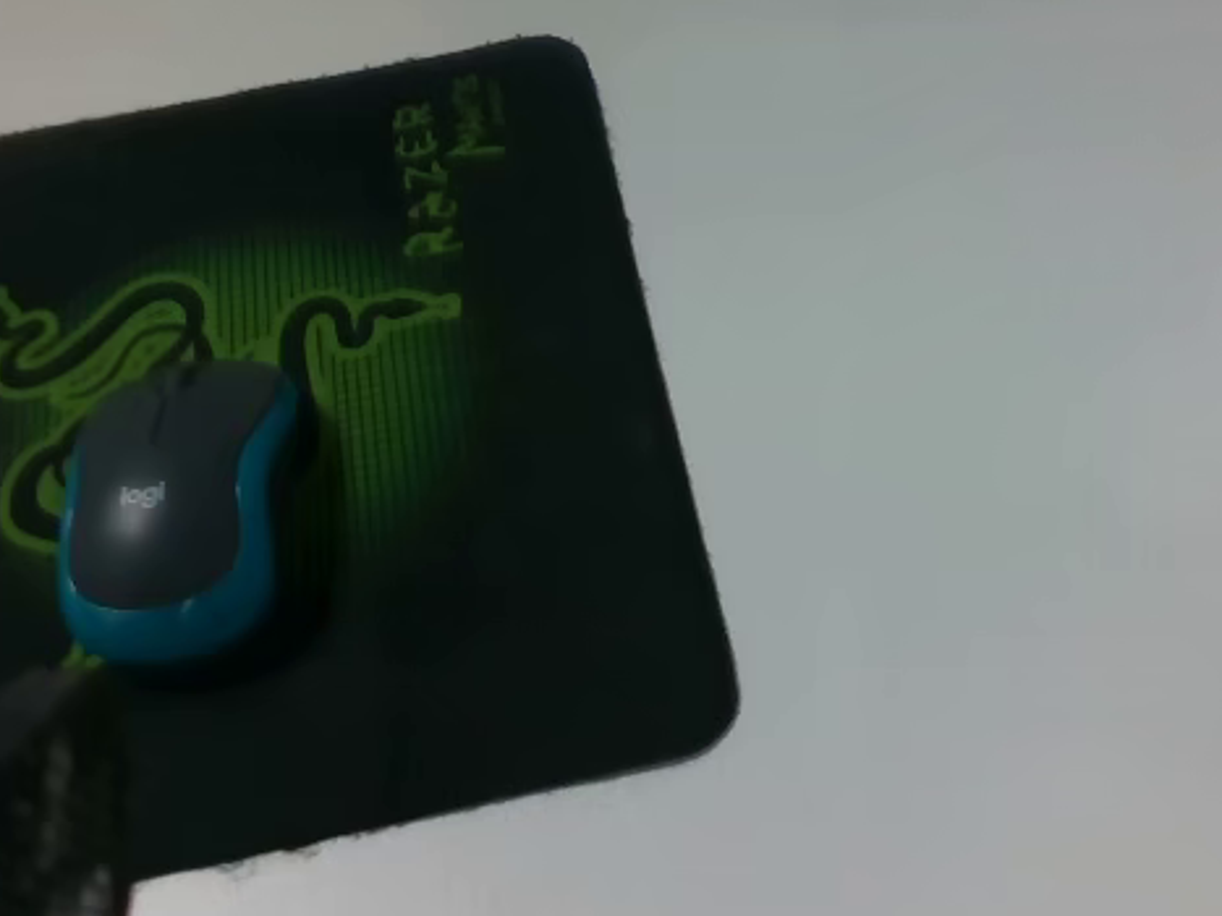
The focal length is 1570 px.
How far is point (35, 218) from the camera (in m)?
0.52
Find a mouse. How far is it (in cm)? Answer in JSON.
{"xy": [181, 454], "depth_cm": 40.4}
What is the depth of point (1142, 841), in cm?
35.7
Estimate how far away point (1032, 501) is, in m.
0.41
